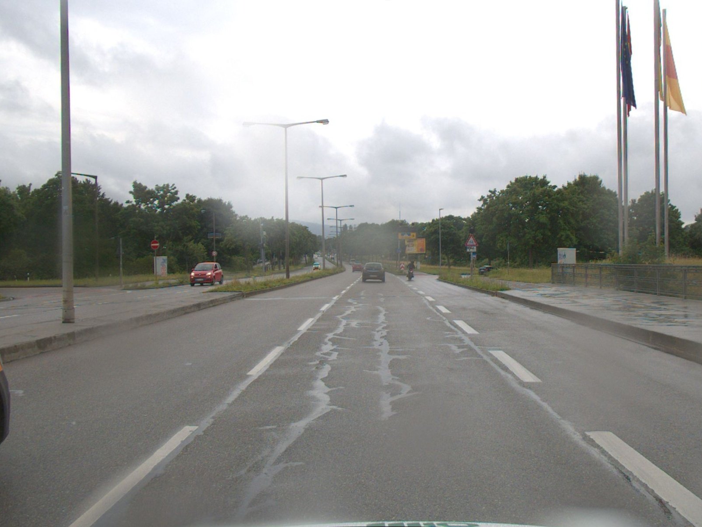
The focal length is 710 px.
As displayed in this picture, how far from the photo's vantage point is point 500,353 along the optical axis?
1163cm

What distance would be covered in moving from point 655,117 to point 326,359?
4389 cm

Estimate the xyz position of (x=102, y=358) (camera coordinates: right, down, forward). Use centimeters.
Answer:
(-368, 134, 1073)

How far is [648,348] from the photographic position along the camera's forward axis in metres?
12.2

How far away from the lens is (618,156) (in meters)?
50.9

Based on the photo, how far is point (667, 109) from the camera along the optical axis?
5483 centimetres

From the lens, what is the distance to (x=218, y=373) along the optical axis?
941cm

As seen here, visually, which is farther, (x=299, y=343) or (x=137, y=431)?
(x=299, y=343)

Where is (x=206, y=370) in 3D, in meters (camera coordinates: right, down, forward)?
(-1.90, 1.35, 9.46)

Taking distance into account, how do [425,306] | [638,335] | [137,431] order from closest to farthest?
1. [137,431]
2. [638,335]
3. [425,306]

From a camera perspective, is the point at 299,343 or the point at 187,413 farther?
the point at 299,343

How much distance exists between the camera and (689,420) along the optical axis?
22.1 feet

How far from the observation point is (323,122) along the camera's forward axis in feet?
153

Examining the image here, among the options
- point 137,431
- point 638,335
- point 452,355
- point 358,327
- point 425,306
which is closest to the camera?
point 137,431

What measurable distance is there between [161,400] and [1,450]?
6.62 ft

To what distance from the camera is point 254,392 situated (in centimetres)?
816

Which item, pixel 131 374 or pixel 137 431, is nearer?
pixel 137 431

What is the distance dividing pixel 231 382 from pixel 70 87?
25.7ft

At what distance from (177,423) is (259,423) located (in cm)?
76

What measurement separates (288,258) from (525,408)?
1579 inches

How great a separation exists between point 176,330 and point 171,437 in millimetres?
9031

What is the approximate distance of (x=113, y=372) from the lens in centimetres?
932

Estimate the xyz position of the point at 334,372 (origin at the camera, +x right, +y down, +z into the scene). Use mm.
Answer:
(-215, 1411, 9652)
